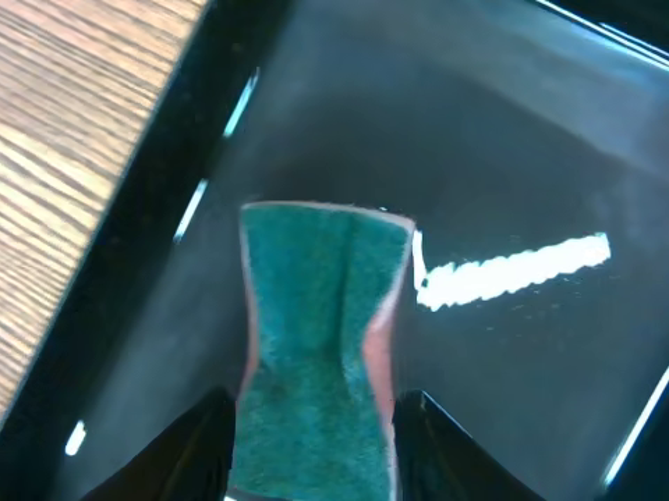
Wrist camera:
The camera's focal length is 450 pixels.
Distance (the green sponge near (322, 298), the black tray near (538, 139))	3.6 inches
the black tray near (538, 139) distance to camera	6.1 inches
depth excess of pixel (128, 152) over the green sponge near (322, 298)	1.4 inches
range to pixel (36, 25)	6.8 inches
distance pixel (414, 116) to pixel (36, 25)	5.9 inches
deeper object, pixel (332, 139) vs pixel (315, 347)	pixel (332, 139)
